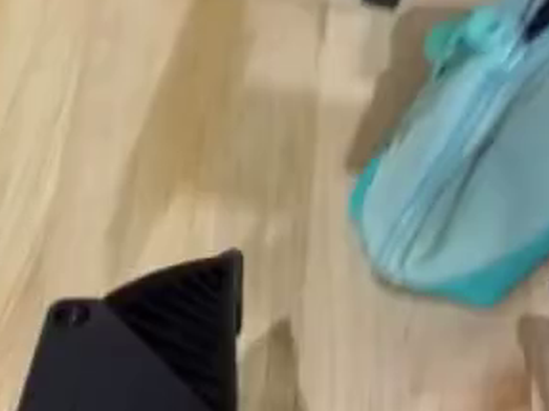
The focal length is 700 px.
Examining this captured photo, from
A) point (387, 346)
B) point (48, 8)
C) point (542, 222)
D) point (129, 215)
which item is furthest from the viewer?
point (48, 8)

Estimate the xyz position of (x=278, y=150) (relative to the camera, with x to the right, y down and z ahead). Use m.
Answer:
(0.002, -0.027, 0.339)

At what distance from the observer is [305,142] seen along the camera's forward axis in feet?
1.106

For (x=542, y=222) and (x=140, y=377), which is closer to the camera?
(x=140, y=377)

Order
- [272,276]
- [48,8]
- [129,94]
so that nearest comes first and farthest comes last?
[272,276], [129,94], [48,8]

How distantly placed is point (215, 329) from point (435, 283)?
12.6 cm

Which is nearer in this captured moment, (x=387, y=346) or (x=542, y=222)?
(x=542, y=222)

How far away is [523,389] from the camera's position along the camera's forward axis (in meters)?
0.273

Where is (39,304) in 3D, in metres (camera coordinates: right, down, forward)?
(-0.117, 0.049, 0.340)

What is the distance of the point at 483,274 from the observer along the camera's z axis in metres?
0.272

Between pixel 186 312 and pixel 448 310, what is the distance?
15.3cm

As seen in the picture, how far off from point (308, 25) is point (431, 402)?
19.5 centimetres

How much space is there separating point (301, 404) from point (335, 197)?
0.094 metres

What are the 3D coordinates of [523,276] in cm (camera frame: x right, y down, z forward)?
(9.9, 2.9, 28.4)

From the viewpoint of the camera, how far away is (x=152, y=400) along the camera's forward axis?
142 millimetres

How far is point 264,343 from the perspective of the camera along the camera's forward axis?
1.000ft

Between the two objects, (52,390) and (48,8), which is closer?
(52,390)

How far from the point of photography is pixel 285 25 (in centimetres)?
36.6

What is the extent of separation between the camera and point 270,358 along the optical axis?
0.301 m

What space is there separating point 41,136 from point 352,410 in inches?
8.76

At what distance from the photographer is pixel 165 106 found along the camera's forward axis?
1.200 feet

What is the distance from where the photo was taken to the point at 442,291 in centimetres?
28.0

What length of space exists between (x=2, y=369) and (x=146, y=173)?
119 mm
